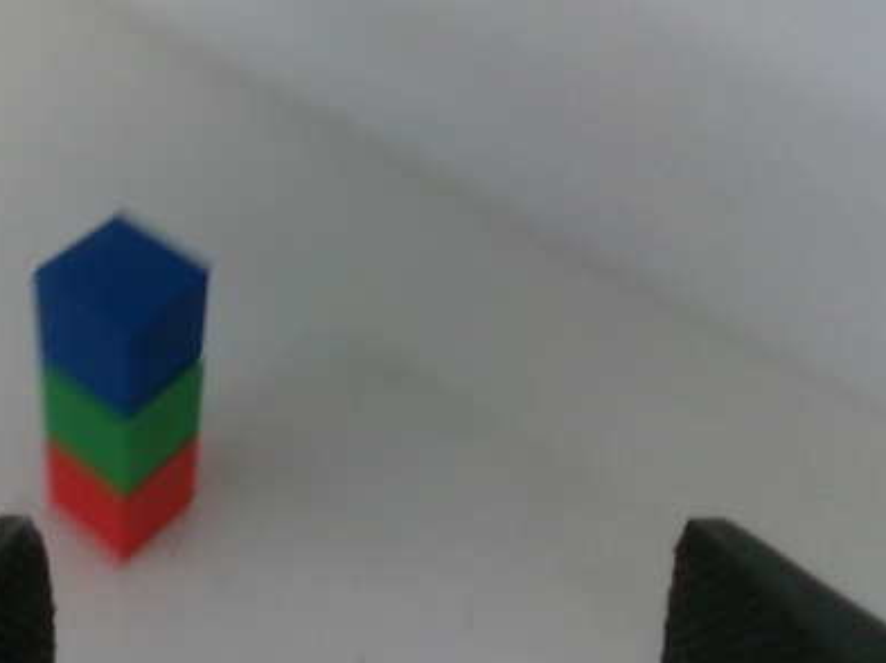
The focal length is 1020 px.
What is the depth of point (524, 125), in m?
0.675
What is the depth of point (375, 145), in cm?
75.9
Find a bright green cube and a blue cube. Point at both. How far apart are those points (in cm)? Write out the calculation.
Bright green cube: pixel (122, 445), depth ~ 42.5 cm
Blue cube: pixel (122, 287), depth ~ 39.7 cm
Offset in the image plane ~ 6.5 cm
Depth offset = 42.5 - 39.7 = 2.8 cm
Distance = sqrt(offset in the image plane**2 + depth offset**2) = sqrt(6.5**2 + 2.8**2) = 7.1 cm
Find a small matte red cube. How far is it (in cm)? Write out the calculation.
Location: (122, 519)
Edges: (53, 501), (190, 498)
Size in pixels = sqrt((190 - 53)**2 + (501 - 498)**2) = 137 px
Actual size ~ 6.6 cm
Distance from the camera = focal length * actual size / size in pixels = 1020 * 6.6 / 137 = 49.1 cm
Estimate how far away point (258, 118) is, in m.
0.767
